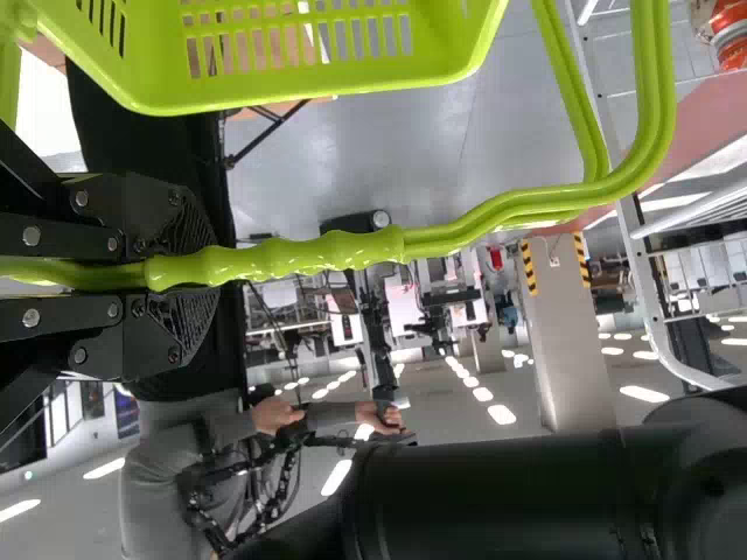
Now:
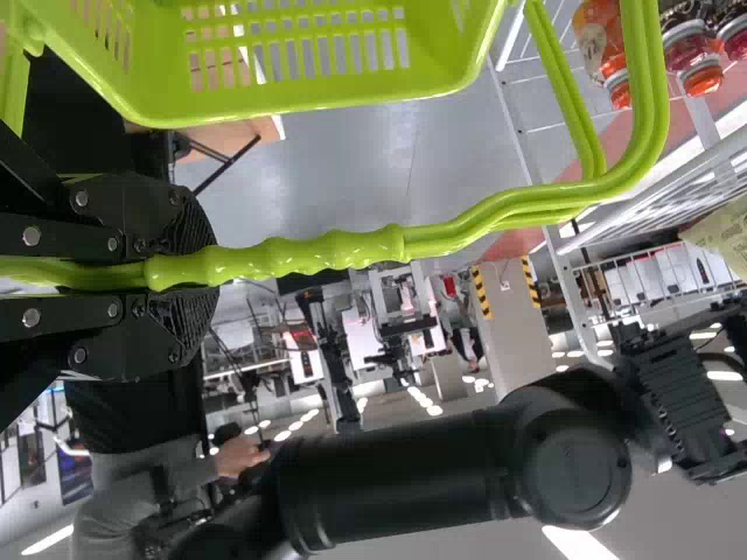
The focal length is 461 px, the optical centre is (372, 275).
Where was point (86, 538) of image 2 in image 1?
[134, 481]
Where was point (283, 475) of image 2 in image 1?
moved
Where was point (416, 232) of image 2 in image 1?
moved
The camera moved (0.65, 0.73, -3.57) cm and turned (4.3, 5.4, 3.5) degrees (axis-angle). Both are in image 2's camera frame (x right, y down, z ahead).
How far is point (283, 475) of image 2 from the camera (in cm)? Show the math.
In image 1: it moved, so can't triangulate
Estimated depth ≈ 32.8 cm
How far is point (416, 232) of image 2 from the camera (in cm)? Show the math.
In image 1: it moved, so can't triangulate
Estimated depth ≈ 18.6 cm
